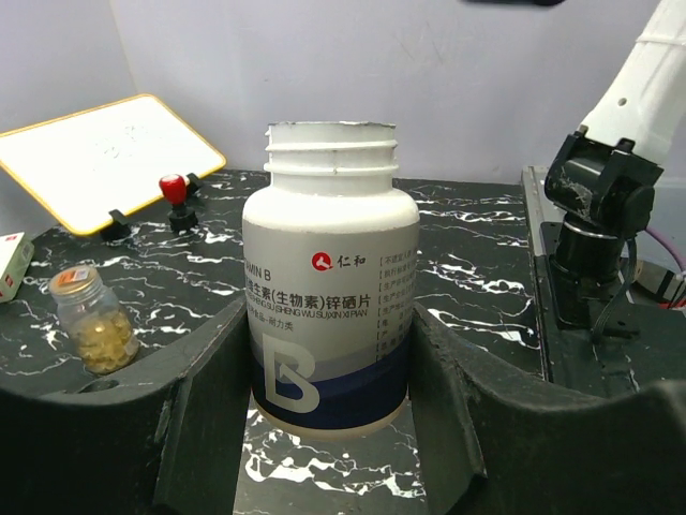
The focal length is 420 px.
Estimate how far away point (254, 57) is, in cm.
72.9
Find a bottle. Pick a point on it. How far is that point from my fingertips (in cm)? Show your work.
Where the fingertips would meet: at (329, 314), depth ≈ 14.9 cm
Bottle: at (332, 233), depth ≈ 9.9 cm
Ahead = object depth − fingertip depth = 9.9 − 14.9 = -5.0 cm
Right of the fingertips ≈ 0.1 cm
Down from the fingertips ≈ -2.5 cm
Total distance = √(ahead² + right² + down²) = √((-5.0)² + 0.1² + (-2.5)²) = 5.6 cm
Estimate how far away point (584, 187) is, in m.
0.383
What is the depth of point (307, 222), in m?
0.099
